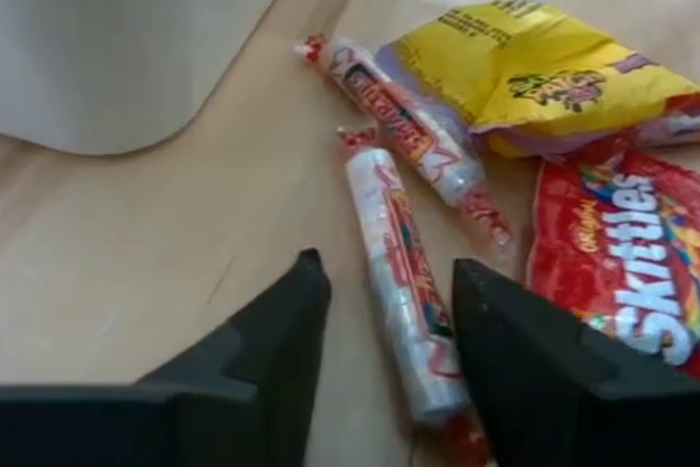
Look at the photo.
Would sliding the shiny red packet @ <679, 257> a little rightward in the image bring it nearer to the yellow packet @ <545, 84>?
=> no
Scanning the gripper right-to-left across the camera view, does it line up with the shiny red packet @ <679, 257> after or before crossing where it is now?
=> before
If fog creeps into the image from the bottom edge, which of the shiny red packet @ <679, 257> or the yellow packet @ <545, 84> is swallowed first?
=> the shiny red packet
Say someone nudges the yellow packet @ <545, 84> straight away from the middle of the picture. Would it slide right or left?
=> right
